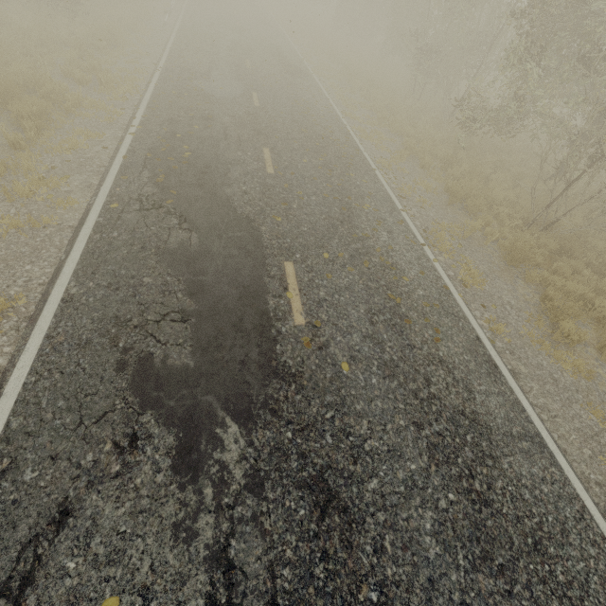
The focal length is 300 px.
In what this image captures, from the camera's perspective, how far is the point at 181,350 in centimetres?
426

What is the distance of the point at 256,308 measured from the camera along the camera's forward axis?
5.00m

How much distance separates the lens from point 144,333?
4.34 metres

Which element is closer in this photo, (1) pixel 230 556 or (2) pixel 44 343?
(1) pixel 230 556

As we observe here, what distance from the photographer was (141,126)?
8516 millimetres

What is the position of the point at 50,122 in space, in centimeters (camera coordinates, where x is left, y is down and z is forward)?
(661, -472, 793)

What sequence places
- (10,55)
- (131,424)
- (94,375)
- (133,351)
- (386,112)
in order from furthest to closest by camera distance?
1. (386,112)
2. (10,55)
3. (133,351)
4. (94,375)
5. (131,424)

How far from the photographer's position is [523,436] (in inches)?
180

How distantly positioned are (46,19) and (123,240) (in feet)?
49.2

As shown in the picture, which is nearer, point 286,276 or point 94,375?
point 94,375

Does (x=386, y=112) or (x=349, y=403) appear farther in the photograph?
(x=386, y=112)

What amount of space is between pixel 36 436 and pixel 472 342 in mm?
6551

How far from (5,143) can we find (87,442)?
25.7ft

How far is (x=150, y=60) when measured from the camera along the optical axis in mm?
12891

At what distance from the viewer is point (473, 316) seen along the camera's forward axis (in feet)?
20.4

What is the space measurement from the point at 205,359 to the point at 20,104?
825 cm

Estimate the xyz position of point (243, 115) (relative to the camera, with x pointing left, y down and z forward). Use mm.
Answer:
(2011, -6355, 10297)

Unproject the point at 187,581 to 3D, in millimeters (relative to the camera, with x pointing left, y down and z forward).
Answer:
(1055, 2556, 2777)

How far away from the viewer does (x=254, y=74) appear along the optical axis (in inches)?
542

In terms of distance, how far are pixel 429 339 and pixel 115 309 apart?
517 centimetres

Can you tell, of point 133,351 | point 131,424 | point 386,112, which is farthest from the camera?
point 386,112

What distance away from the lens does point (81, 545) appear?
2818 mm

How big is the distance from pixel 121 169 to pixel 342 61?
66.9ft
